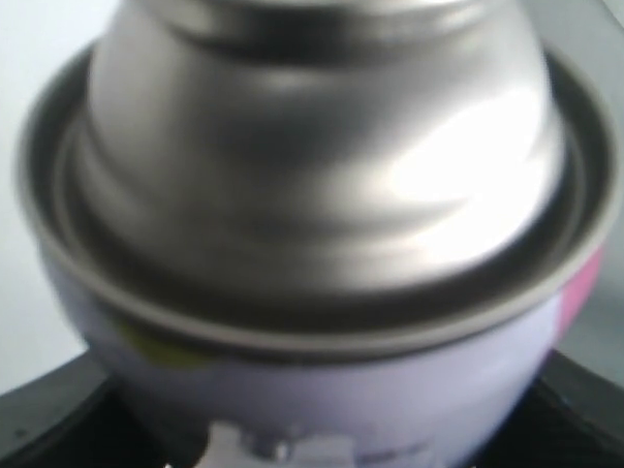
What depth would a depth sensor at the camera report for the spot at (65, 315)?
approx. 19.4 centimeters
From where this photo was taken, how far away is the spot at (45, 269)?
approx. 18.9 centimeters
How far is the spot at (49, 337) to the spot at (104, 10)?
approx. 13.3 centimeters
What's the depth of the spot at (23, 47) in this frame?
approx. 18.8 centimeters
